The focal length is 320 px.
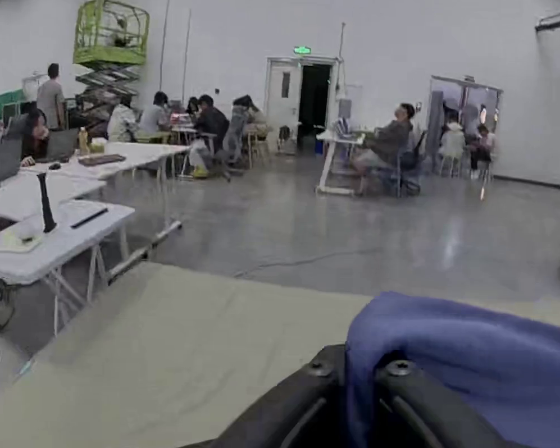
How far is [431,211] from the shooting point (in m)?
3.800

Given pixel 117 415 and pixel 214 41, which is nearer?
pixel 117 415

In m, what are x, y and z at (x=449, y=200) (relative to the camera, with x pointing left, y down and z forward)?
(-2.564, -0.354, 4.379)

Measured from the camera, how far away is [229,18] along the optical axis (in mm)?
6040

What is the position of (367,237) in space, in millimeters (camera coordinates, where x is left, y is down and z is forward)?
(-824, 130, 2966)

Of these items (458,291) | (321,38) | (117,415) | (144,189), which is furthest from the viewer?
(321,38)

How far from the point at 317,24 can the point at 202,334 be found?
21.644 ft

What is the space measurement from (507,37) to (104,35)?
27.906 feet

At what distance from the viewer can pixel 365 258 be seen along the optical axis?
2549mm

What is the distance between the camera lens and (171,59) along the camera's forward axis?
21.620 feet

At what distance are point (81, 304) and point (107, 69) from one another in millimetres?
6630

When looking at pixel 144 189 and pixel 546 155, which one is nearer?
pixel 144 189

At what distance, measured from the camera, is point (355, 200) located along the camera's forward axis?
4.063 m

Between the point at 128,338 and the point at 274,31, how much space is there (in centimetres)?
668.8

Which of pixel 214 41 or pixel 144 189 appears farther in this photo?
pixel 214 41

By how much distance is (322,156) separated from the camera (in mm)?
6831

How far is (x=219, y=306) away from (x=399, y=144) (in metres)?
3.381

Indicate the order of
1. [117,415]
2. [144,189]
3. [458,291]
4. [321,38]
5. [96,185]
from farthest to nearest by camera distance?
[321,38] > [144,189] > [458,291] > [96,185] > [117,415]

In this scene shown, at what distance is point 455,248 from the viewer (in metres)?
2.760

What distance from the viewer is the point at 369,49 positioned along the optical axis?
5.730 m

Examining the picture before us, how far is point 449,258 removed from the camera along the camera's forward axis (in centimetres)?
255.0

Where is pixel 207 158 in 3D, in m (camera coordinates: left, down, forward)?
(1.076, -0.929, 4.575)

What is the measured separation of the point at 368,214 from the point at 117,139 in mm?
3887
